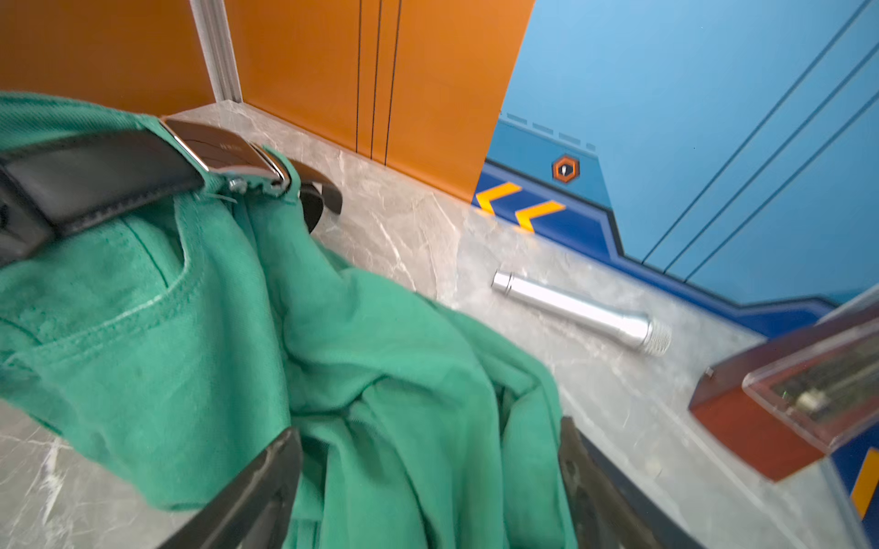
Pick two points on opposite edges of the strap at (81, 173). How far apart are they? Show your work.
Physical span ≈ 4.1 cm
Edges: (67, 138), (101, 222)
Apparent span = √((101 − 67)² + (222 − 138)²) = 91 px
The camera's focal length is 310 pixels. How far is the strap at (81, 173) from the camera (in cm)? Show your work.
Distance from the camera = focal length × physical span ÷ apparent span = 310 × 4.1 ÷ 91 = 14.0 cm
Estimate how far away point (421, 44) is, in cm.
50.4
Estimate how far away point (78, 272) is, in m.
0.137
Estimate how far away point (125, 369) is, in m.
0.143
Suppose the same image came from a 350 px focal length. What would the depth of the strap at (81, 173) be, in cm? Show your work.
Distance from the camera = focal length × physical span ÷ apparent span = 350 × 4.1 ÷ 91 = 15.8 cm
